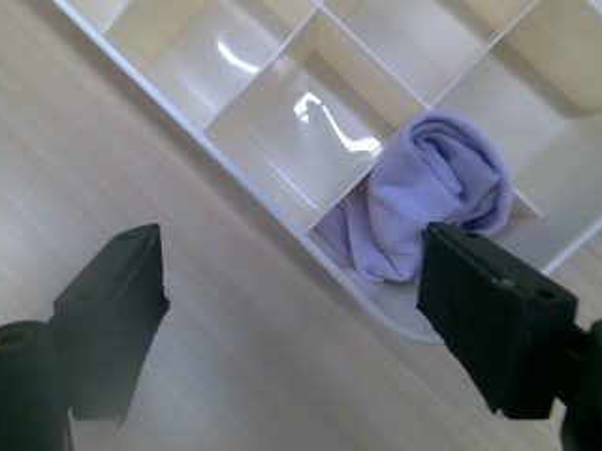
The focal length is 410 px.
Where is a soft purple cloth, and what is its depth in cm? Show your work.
Location: (437, 181)
Edges: (358, 271), (488, 141)
Apparent size = √((488 - 358)² + (271 - 141)²) = 184 px
Real size ≈ 7.2 cm
Depth = focal length · real size / apparent size = 410 · 7.2 / 184 = 16.0 cm
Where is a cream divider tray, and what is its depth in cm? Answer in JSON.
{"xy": [292, 79], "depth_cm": 20.3}
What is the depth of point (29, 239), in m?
0.227
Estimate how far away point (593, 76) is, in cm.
16.8
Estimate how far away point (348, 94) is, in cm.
20.1
